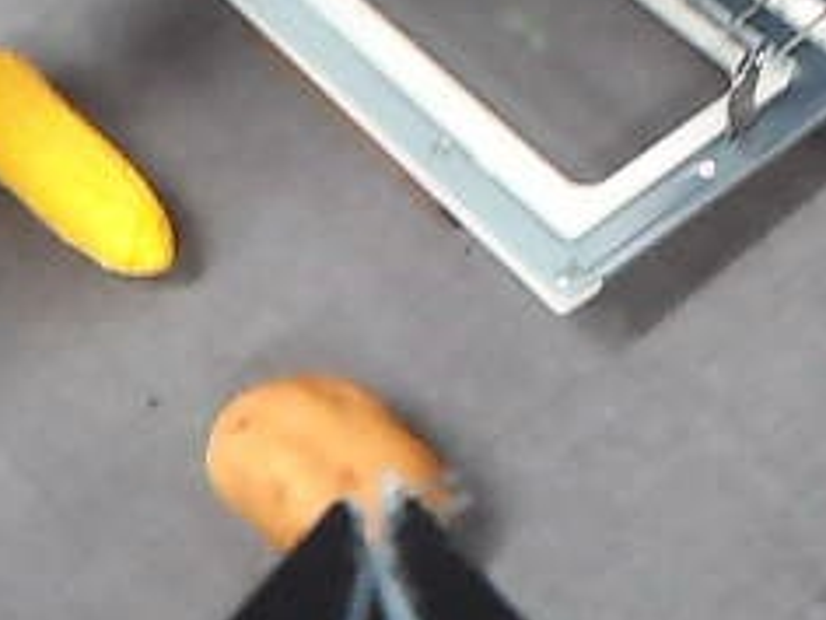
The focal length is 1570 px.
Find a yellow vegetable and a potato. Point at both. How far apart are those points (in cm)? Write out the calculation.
Yellow vegetable: at (40, 148), depth ≈ 63.5 cm
Potato: at (302, 446), depth ≈ 53.5 cm
Offset in the image plane ≈ 15.4 cm
Depth offset = 63.5 - 53.5 = 10.0 cm
Total distance = √(offset in the image plane² + depth offset²) = √(15.4² + 10.0²) = 18.4 cm
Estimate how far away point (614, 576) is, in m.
0.56
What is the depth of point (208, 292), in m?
0.63
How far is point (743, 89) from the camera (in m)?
0.60
